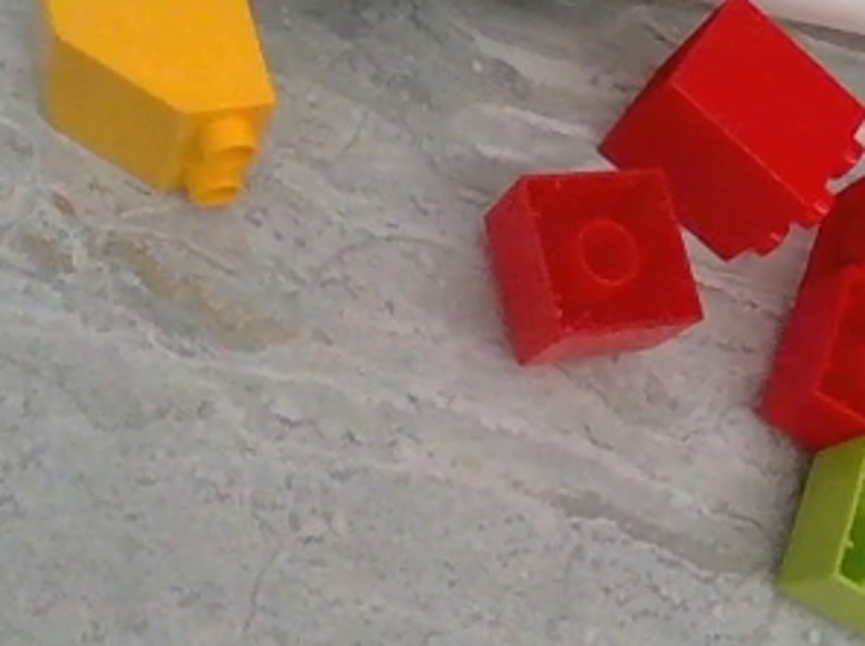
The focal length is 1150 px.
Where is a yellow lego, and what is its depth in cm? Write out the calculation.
Position in the image: (161, 85)
Edges: (49, 88), (267, 74)
Size in pixels = sqrt((267 - 49)^2 + (88 - 74)^2) = 218 px
Actual size: about 3.7 cm
Distance from the camera = focal length * actual size / size in pixels = 1150 * 3.7 / 218 = 19.5 cm
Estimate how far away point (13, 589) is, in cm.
17.7
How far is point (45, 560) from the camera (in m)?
0.18
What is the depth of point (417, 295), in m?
0.22
